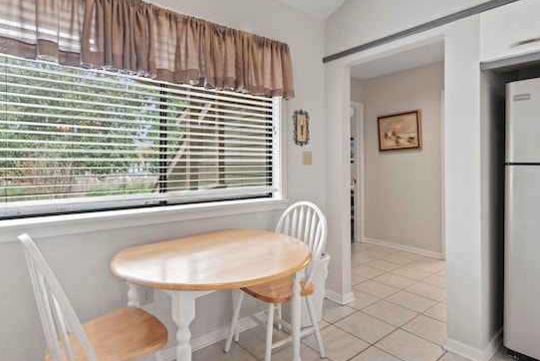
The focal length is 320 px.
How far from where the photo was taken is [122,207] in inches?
73.9

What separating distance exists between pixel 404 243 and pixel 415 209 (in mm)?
511

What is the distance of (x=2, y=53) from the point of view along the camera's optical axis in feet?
4.63

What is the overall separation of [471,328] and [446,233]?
22.9 inches

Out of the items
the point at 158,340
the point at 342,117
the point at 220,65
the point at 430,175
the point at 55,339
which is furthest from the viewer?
the point at 430,175

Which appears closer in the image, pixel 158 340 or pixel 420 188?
pixel 158 340

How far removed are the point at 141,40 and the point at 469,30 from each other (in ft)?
6.29

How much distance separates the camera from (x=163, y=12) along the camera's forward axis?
186 cm

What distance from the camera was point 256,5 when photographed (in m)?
2.37

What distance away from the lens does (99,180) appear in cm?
179

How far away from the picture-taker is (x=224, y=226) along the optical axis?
7.35ft

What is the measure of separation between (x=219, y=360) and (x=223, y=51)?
1.96 metres

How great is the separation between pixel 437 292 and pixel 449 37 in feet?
7.20

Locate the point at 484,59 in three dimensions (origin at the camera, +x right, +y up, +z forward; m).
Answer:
(1.24, 0.70, 1.85)

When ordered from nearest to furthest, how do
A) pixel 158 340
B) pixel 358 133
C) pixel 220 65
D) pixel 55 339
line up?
pixel 55 339
pixel 158 340
pixel 220 65
pixel 358 133

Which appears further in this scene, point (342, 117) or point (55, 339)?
point (342, 117)

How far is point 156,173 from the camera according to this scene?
1.99 metres

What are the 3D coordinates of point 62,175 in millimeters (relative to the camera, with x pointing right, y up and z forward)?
(-1079, 27, 1672)

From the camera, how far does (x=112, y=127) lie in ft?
5.98

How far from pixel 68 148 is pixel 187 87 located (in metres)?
0.81

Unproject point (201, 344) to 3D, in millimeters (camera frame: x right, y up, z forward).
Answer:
(-451, -1084, 2101)

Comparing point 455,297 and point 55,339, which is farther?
point 455,297

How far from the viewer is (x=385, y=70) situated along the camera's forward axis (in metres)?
4.23
